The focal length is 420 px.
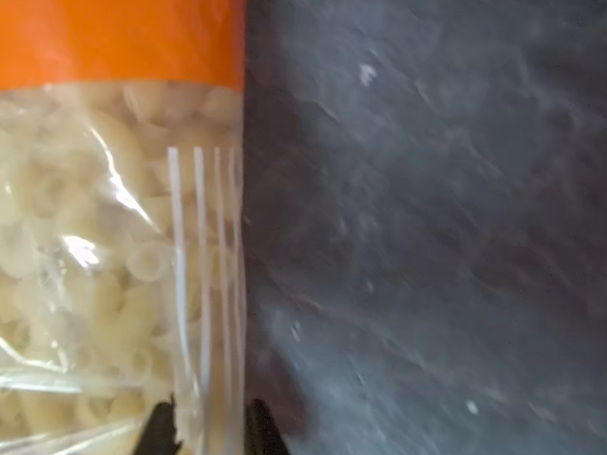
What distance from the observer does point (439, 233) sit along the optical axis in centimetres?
15.4

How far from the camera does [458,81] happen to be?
14.6 centimetres

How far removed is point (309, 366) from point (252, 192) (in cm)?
6.1

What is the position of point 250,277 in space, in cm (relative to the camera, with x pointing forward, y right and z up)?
(14.5, -1.9, -1.6)

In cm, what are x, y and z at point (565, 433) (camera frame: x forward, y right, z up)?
(17.5, 8.6, -6.5)

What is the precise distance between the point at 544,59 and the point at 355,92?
2.32 inches

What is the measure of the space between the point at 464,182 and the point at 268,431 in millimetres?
102

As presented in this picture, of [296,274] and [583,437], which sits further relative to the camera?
[583,437]

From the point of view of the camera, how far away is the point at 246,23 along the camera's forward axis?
130mm

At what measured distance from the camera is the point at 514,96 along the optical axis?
0.150 metres

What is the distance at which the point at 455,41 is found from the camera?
144 millimetres

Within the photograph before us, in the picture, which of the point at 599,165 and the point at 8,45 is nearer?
the point at 8,45

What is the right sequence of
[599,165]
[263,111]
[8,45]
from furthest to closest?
[599,165] > [263,111] > [8,45]

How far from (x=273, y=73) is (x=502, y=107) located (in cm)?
7.4

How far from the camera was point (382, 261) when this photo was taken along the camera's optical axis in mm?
153

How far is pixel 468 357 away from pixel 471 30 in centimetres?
10.1

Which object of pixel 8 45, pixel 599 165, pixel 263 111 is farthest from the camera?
pixel 599 165

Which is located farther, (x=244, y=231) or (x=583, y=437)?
(x=583, y=437)

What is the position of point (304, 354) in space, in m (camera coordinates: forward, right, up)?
(0.154, -0.002, -0.041)

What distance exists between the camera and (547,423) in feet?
0.569

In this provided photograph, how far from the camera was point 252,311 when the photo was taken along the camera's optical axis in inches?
5.81

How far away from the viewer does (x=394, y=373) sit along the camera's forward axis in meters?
0.161

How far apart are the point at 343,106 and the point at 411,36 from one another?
0.029 metres
